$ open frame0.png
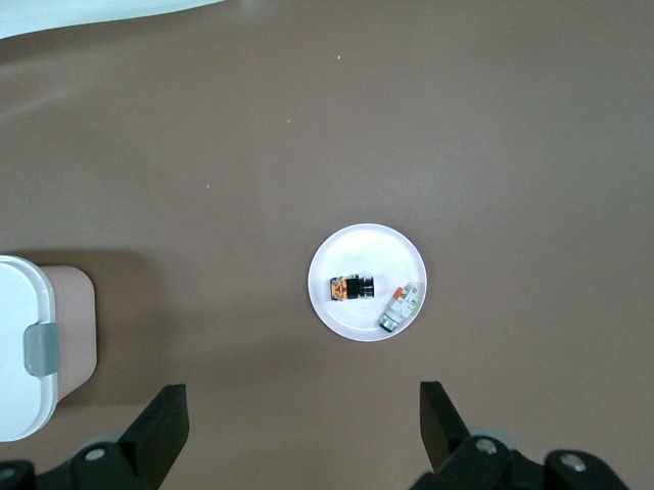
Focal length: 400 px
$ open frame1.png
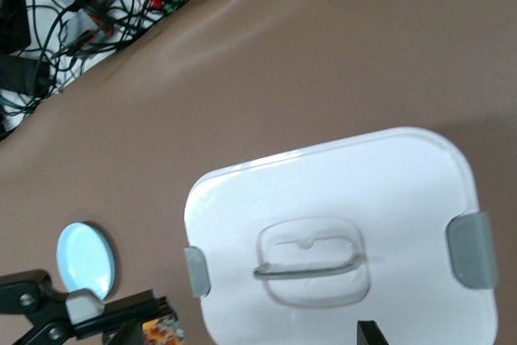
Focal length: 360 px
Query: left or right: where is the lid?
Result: Right
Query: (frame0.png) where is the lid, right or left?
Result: Left
